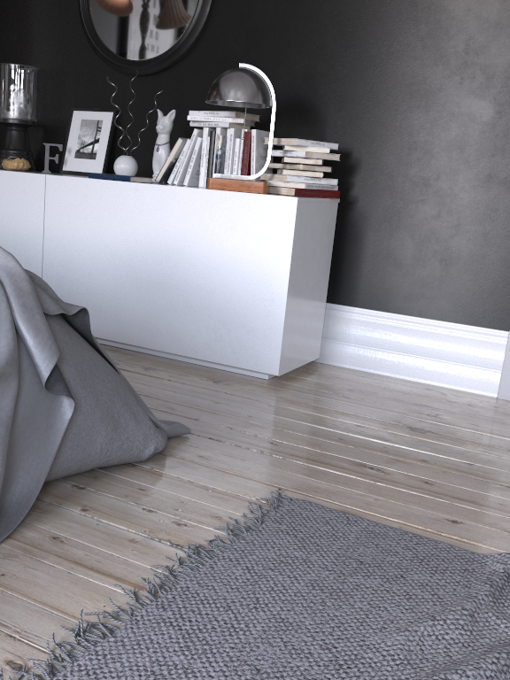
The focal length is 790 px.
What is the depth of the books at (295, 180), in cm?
395.3
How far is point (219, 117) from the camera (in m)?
4.136
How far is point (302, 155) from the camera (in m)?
3.918
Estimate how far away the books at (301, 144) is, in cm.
390.9
